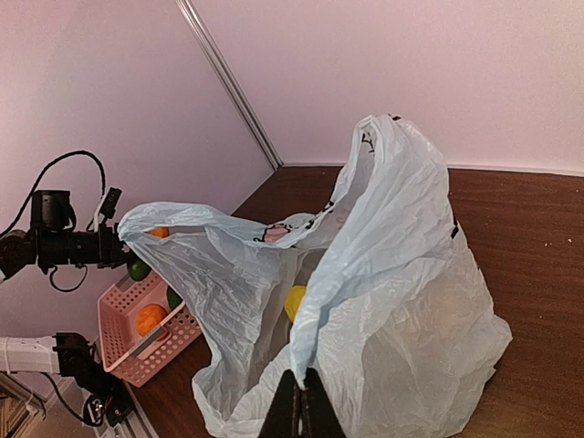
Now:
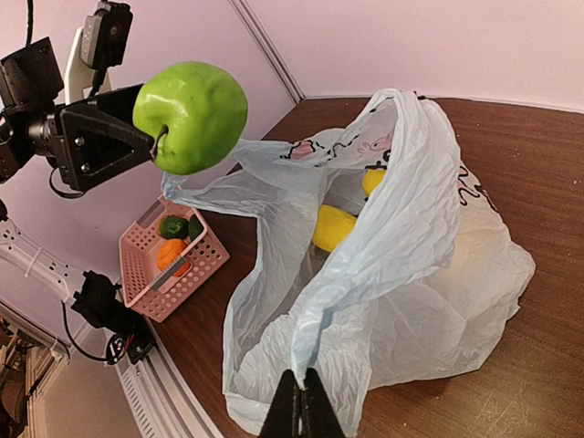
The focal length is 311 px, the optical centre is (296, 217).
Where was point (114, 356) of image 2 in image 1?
[92, 417]
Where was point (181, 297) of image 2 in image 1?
[160, 363]
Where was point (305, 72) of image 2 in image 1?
[283, 140]
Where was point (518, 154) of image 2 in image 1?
[490, 221]
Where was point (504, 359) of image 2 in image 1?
[480, 422]
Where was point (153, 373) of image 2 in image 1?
[132, 436]
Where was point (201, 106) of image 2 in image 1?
moved
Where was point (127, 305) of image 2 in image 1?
[106, 369]
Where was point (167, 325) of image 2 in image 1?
[146, 390]
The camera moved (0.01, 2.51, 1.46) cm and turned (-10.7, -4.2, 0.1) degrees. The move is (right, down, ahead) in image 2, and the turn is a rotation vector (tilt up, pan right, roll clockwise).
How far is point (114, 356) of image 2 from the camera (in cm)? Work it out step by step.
In image 1: (92, 417)
Lens distortion: too large to triangulate
Estimated depth ≈ 52.2 cm
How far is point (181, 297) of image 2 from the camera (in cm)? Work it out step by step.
In image 1: (160, 363)
Lens distortion: too large to triangulate
Estimated depth ≈ 52.7 cm
